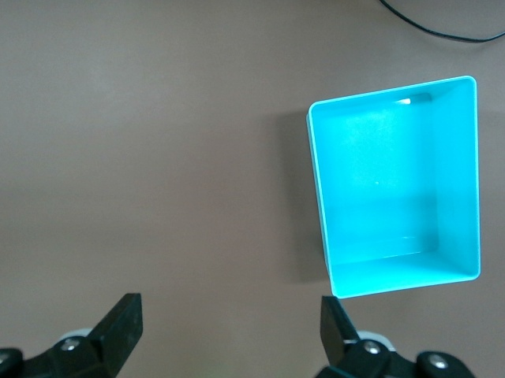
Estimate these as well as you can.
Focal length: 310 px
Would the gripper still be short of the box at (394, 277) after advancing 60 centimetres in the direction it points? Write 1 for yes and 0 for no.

0

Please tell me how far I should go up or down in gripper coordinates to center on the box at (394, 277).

Shift 13.2 centimetres down.

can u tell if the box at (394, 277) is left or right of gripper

Right, judging by the image.

